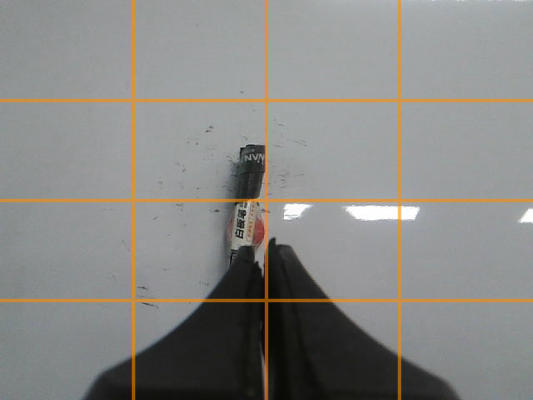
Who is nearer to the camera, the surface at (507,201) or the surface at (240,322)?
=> The surface at (240,322)
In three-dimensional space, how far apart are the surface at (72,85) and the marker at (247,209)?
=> 18 cm
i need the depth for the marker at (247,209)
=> 30 cm
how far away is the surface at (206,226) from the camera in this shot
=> 33 cm
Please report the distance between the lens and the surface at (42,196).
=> 33 cm
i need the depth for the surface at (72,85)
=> 34 cm
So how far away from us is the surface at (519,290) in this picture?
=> 33 cm
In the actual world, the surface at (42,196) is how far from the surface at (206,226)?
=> 14 cm
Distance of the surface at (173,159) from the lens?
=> 34 cm
